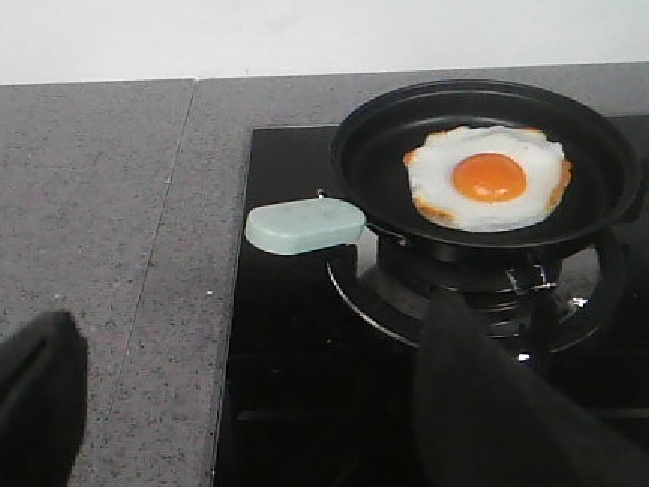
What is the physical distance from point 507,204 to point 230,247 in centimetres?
18.9

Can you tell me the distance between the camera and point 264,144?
0.594 m

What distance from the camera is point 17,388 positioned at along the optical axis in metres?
0.090

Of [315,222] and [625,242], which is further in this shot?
[625,242]

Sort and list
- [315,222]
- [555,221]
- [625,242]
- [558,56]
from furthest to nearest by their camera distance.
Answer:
[558,56], [625,242], [555,221], [315,222]

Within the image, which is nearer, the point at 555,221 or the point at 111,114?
the point at 555,221

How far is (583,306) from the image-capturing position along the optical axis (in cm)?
43.5

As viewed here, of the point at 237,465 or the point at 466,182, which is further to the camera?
the point at 466,182

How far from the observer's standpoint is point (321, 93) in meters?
0.662

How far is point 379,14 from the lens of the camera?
2.144ft

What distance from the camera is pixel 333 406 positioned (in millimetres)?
393

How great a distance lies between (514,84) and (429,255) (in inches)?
6.25

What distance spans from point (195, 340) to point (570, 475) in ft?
1.203

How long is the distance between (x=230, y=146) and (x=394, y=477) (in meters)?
0.322

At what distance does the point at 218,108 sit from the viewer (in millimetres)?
648

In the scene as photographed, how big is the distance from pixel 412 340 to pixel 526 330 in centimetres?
6.1

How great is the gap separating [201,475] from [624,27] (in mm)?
539

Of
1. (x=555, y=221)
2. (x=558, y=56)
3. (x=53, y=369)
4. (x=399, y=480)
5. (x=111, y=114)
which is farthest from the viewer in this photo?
(x=558, y=56)

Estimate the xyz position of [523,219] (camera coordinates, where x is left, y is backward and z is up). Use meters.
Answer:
(-0.105, -0.398, 0.013)

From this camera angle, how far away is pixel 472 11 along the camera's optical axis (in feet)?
2.146

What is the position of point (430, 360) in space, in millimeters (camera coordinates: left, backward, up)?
(-17, -122, -19)

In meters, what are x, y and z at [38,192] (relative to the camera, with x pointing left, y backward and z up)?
(0.221, -0.553, 0.039)

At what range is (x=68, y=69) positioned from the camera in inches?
26.86
